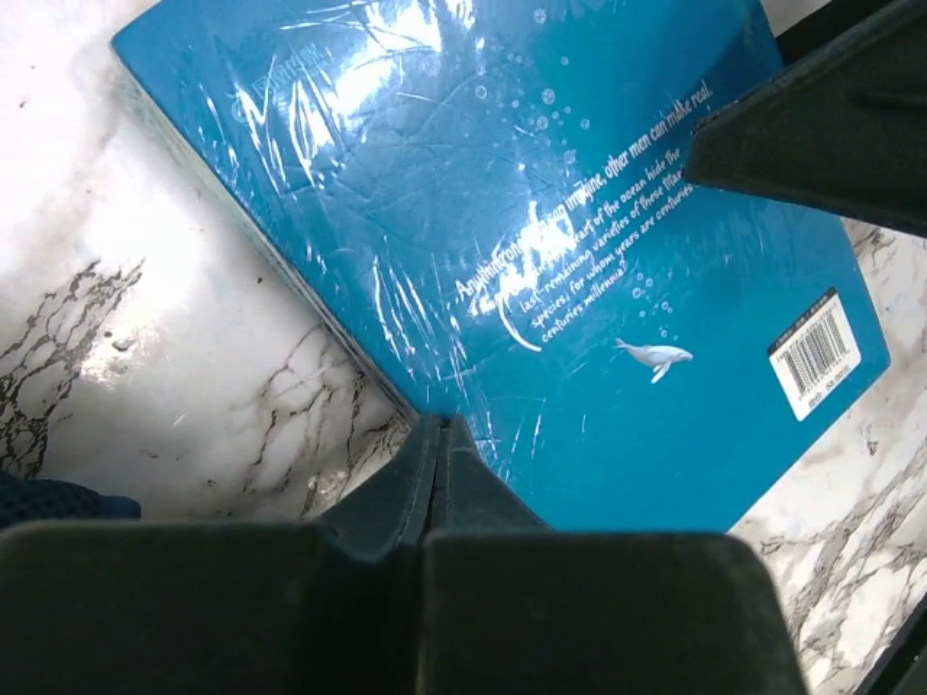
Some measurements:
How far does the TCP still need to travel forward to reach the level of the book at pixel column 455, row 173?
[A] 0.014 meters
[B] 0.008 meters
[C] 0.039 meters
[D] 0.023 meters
[C]

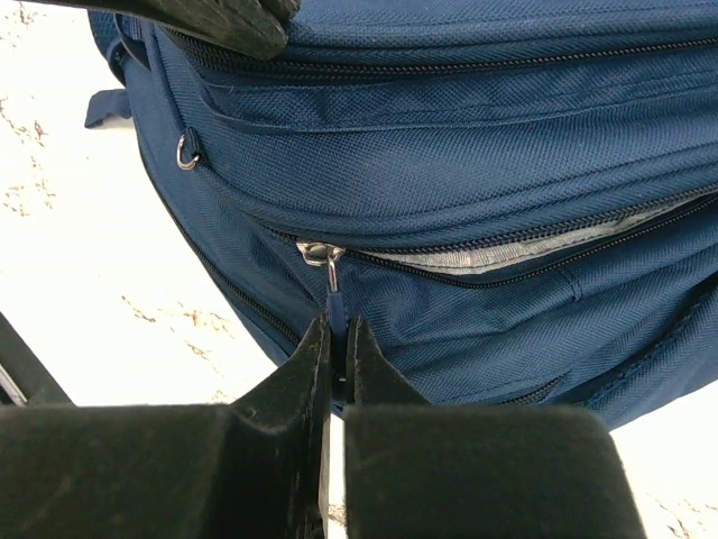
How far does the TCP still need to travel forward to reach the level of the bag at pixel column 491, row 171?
0.015 meters

